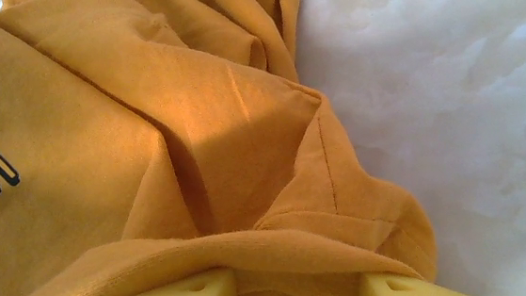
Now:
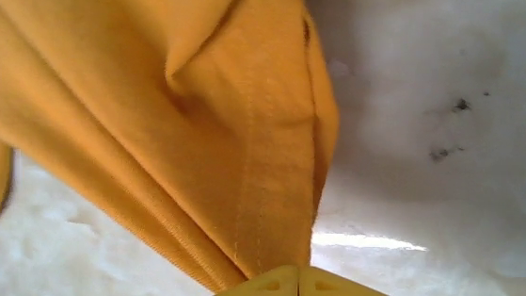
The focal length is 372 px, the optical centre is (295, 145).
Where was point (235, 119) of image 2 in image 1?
out of view
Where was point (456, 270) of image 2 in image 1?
out of view
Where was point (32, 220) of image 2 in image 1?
out of view
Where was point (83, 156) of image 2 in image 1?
out of view
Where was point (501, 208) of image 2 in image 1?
out of view
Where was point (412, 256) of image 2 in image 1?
out of view
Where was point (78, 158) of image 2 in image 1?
out of view
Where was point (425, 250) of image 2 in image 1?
out of view
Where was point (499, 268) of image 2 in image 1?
out of view
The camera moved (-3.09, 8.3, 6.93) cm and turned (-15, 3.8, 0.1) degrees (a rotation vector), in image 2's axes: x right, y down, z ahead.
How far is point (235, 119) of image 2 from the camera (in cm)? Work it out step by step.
In image 1: out of view, so can't triangulate
Depth ≈ 12.1 cm
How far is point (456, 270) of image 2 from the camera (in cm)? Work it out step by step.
In image 1: out of view, so can't triangulate
Depth ≈ 11.8 cm
